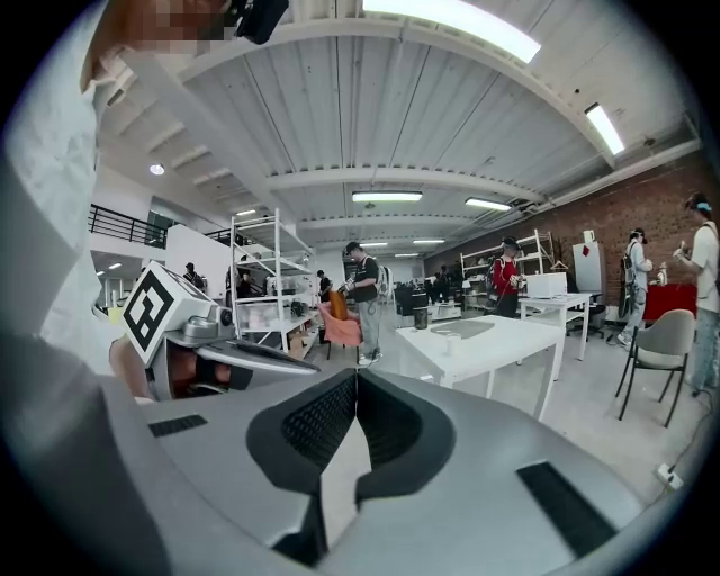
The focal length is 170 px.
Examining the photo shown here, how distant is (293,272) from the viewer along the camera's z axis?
293.9 centimetres

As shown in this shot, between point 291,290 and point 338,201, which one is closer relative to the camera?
point 291,290

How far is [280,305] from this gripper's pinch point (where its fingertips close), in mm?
1818

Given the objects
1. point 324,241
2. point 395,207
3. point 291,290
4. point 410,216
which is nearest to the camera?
point 291,290

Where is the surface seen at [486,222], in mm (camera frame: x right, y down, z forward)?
(3666, -1854, 4084)

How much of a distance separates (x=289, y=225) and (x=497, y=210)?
5.390 m

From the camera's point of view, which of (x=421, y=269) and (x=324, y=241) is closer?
(x=324, y=241)

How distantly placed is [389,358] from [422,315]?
1.708 m

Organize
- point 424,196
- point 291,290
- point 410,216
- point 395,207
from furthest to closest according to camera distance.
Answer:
point 410,216 > point 395,207 > point 424,196 > point 291,290

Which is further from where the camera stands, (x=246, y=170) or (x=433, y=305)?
(x=433, y=305)

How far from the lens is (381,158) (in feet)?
7.101

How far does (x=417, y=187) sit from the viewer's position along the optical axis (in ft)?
9.807

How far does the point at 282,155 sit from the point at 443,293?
5.414 metres

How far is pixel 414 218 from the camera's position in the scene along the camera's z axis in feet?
14.449

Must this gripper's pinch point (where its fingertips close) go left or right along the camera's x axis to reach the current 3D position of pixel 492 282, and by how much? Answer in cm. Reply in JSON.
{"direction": "right", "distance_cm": 178.4}

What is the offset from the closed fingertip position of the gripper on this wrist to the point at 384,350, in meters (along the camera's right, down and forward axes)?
(0.425, 1.046, 2.682)

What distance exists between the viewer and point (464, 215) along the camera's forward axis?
4349mm

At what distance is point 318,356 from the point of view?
2595 millimetres

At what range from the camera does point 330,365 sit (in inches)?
90.00

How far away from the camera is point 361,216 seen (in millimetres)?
4310

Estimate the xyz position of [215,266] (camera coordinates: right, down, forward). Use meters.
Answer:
(-4.835, -0.678, 4.687)

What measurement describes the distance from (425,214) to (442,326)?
419.6cm

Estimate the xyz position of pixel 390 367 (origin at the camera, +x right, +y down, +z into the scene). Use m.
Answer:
(0.432, 1.124, 2.205)

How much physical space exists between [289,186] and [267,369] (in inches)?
116.62

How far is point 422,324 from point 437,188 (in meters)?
3.198

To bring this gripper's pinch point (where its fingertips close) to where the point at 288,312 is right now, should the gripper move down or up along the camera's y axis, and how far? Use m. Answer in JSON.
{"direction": "down", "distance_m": 0.281}

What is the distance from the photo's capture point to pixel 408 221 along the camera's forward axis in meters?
4.420
